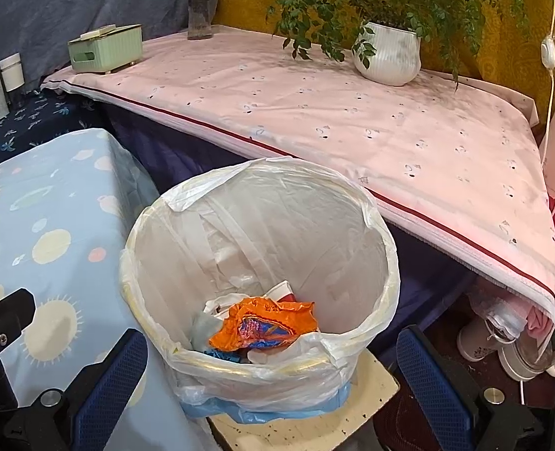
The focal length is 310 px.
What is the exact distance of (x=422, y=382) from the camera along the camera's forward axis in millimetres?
83

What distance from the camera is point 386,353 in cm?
58.2

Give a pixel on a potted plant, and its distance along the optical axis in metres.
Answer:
(389, 52), 0.550 metres

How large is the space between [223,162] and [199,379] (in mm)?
550

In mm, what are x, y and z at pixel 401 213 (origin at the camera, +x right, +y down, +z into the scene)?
(129, -14, 305)

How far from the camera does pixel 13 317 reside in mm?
96

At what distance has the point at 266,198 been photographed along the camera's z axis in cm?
37.9

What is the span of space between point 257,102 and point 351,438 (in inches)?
35.83

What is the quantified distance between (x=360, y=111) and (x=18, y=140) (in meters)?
0.812

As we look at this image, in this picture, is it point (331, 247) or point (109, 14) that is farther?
point (109, 14)

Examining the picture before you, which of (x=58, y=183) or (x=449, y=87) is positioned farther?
(x=449, y=87)

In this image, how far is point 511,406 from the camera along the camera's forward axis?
53 millimetres

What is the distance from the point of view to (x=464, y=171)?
36.5cm

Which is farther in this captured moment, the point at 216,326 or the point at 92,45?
the point at 92,45

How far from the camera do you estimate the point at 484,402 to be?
2.28 inches

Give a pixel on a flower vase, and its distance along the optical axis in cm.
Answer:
(201, 14), 93.9 cm

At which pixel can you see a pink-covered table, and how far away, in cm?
(371, 120), 44.5 cm

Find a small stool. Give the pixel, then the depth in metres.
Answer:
(311, 430), 0.357 metres

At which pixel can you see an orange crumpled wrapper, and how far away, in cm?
[266, 322], 36.2 cm

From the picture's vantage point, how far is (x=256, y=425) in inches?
14.19

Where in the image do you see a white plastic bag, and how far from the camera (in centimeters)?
(366, 230), 30.2 centimeters

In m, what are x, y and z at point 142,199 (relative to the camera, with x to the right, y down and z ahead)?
(-0.293, -0.060, 0.628)

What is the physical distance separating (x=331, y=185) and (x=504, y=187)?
263 millimetres
